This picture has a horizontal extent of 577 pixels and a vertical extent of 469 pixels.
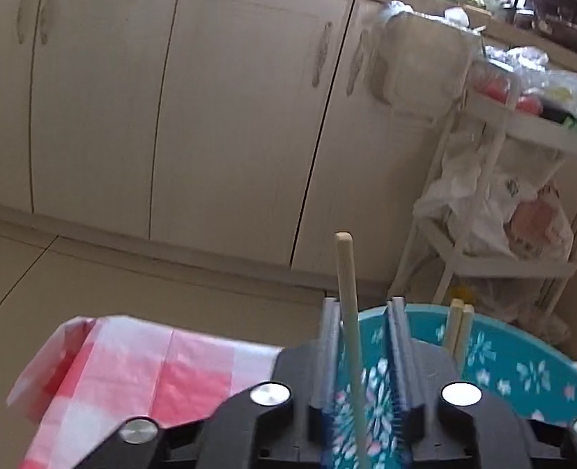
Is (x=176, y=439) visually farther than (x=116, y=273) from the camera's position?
No

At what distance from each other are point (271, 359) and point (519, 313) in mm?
806

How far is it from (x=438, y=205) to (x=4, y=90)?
1.093 m

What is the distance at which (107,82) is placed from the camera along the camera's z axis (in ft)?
2.932

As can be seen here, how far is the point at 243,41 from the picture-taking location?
84.6 cm

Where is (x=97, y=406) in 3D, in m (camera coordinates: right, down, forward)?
(-0.136, 0.120, 0.261)

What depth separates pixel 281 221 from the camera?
1.047m

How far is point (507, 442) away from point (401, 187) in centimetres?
95.8

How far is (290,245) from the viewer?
3.550 ft

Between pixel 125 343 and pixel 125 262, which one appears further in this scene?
pixel 125 262

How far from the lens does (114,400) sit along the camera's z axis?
0.888ft

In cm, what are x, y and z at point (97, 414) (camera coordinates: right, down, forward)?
(-13.4, 12.3, 25.6)

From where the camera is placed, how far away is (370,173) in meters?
0.969

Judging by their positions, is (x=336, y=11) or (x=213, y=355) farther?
(x=336, y=11)

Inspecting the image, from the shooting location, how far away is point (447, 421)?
73 mm

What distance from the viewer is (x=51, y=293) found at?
36.68 inches

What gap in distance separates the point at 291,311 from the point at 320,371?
1.007 metres

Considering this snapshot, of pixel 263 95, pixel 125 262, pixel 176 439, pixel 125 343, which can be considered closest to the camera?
pixel 176 439

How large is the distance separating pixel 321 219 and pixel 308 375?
952 mm

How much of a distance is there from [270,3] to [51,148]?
652 mm

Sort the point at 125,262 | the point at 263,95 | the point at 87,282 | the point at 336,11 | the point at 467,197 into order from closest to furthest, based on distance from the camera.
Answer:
the point at 467,197 < the point at 336,11 < the point at 263,95 < the point at 87,282 < the point at 125,262

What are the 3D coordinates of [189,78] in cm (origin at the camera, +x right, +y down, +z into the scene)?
(-22.8, -33.7, 88.8)

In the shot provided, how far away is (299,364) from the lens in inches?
3.74
